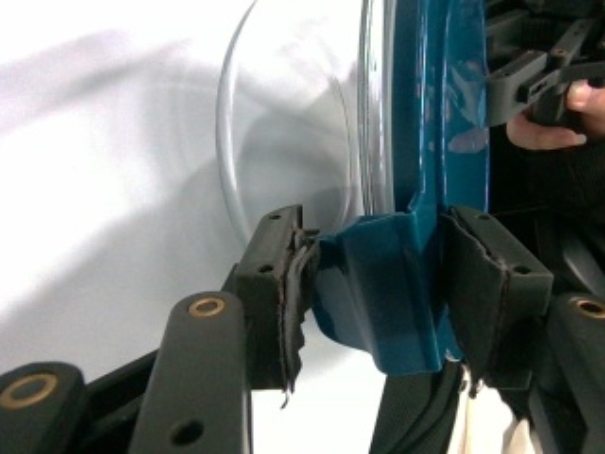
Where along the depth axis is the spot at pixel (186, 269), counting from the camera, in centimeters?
14.4
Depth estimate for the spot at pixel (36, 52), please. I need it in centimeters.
14.1
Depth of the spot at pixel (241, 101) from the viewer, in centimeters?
19.6
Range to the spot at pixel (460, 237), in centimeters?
8.9
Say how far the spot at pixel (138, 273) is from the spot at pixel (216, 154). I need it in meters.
0.062
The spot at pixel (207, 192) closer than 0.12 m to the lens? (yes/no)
No
